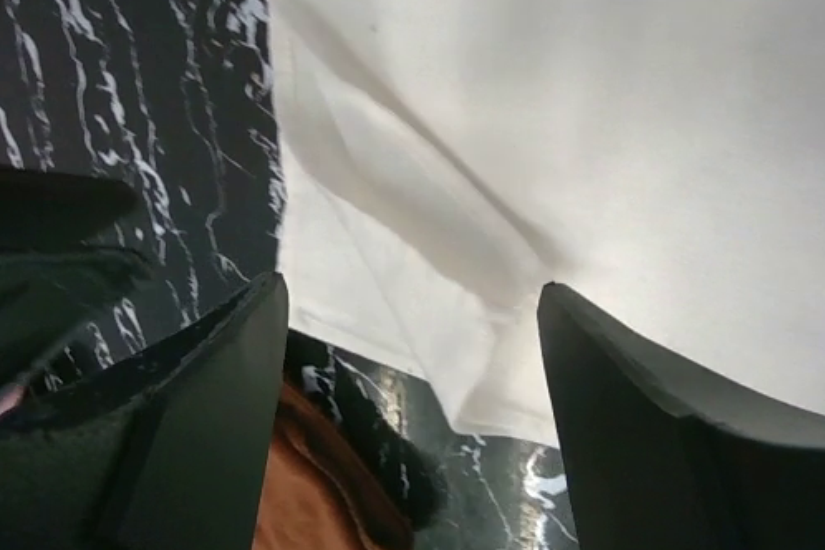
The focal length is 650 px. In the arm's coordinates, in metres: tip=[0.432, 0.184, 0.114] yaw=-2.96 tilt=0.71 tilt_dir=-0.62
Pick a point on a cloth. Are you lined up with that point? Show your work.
Cloth: at (603, 50)
Going straight down, the gripper lands at: (557, 169)
Error right in the picture ≈ 0.013 m
Error up in the picture ≈ 0.042 m
Picture right, in the arm's axes = (cos(yaw), sin(yaw)) = (cos(-2.96), sin(-2.96)) = (-0.984, -0.181)
Picture up, in the arm's axes = (-sin(yaw), cos(yaw)) = (0.181, -0.984)
Move = error right × picture right + error up × picture up = 0.013 × (-0.984, -0.181) + 0.042 × (0.181, -0.984) = (-0.005, -0.044) m
New position = tip + move = (0.432, 0.184) + (-0.005, -0.044) = (0.427, 0.140) m
Distance to move = √((-0.005)² + (-0.044)²) = 0.044 m
Lined up (within 0.02 m)? 0.044 ≥ 0.02, so no
